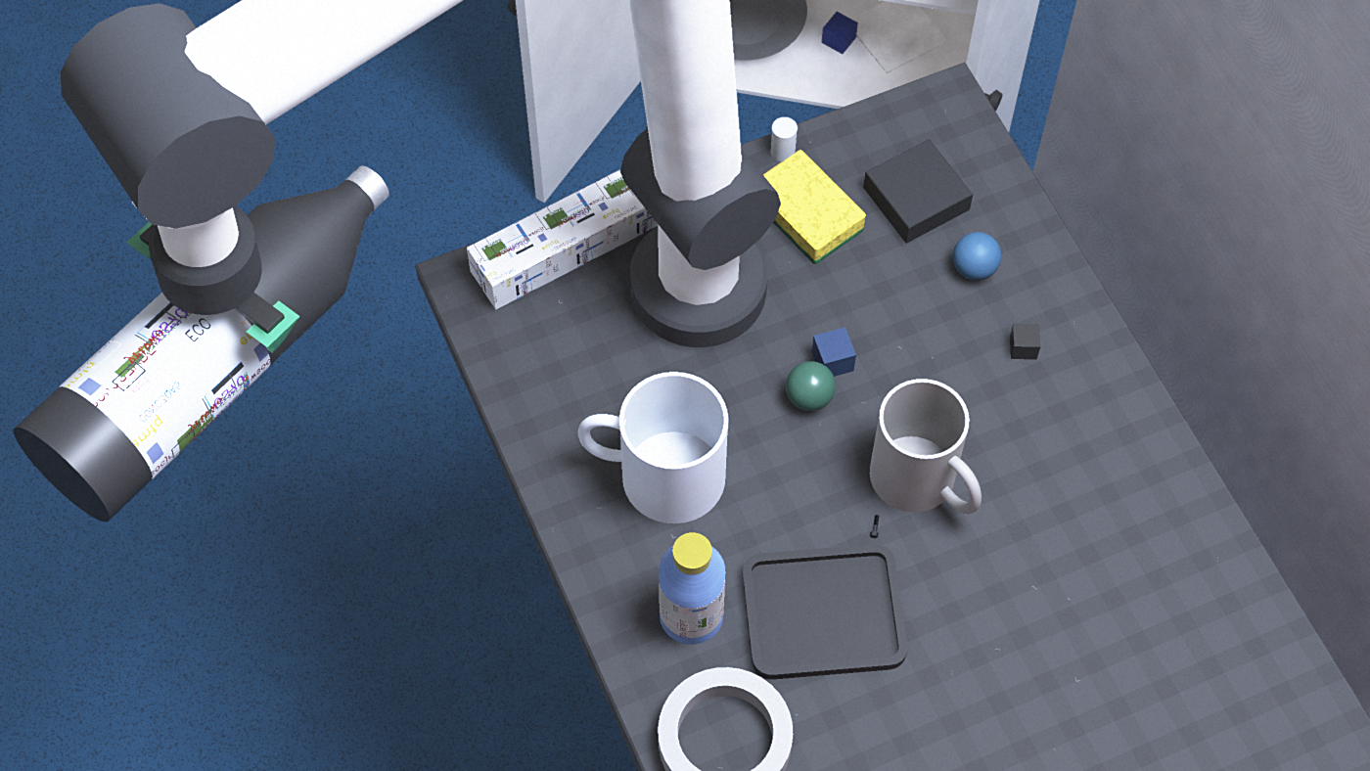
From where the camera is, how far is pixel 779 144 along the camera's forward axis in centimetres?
199.3

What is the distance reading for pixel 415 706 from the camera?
272.1 centimetres

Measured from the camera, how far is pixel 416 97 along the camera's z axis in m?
3.155

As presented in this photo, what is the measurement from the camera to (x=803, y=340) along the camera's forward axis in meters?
1.928

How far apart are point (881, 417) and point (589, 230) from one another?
1.084 feet

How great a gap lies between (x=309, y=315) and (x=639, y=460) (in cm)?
33.3

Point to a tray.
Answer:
[824, 612]

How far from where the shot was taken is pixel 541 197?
3058mm

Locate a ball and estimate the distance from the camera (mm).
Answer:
(810, 385), 1861 mm

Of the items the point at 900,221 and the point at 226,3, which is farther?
the point at 226,3

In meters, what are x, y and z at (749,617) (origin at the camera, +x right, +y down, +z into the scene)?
(0.052, 0.190, 1.793)

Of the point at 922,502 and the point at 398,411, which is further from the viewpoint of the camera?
the point at 398,411

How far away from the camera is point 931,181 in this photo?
197.4 centimetres

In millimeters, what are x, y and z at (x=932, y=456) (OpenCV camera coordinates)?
(198, 57, 1760)

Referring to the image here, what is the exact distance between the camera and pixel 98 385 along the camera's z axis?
4.791 feet

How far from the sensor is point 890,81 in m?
3.160

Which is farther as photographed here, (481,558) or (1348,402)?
(481,558)

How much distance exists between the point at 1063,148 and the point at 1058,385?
419mm

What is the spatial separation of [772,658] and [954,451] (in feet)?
0.735
